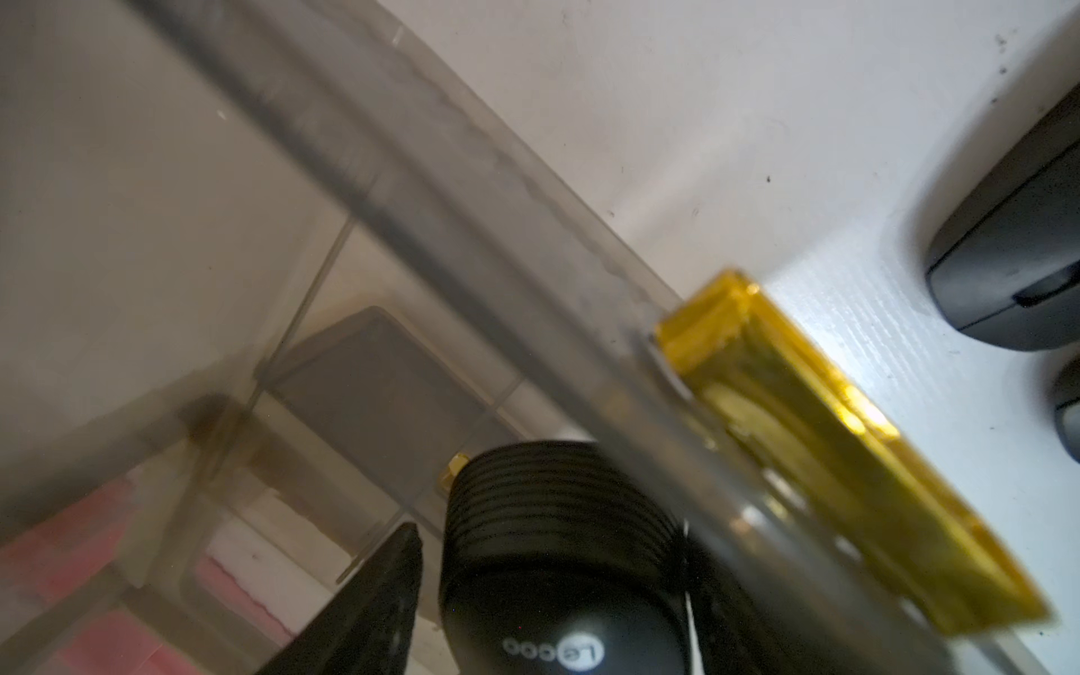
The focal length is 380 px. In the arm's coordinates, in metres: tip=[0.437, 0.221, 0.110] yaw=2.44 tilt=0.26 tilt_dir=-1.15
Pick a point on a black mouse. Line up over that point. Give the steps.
Black mouse: at (556, 561)
Spot straight below the gripper: (547, 548)
Gap right in the image ~ 0.006 m
Gap up in the image ~ 0.018 m (measured in the arm's xy plane; from this camera angle, the point appears below the landing spot)
Image right, in the arm's axes = (cos(yaw), sin(yaw)) = (cos(2.44), sin(2.44)) = (-0.764, 0.645)
Image up, in the arm's axes = (-sin(yaw), cos(yaw)) = (-0.645, -0.764)
Move = gap right * image right + gap up * image up = 0.006 * (-0.764, 0.645) + 0.018 * (-0.645, -0.764) = (-0.016, -0.010) m
Target = tip + move = (0.437, 0.221) + (-0.016, -0.010) = (0.421, 0.211) m
Length of the move = sqrt((-0.016)**2 + (-0.010)**2) = 0.019 m
Lined up before the move (within 0.02 m)? 0.019 < 0.02, so yes
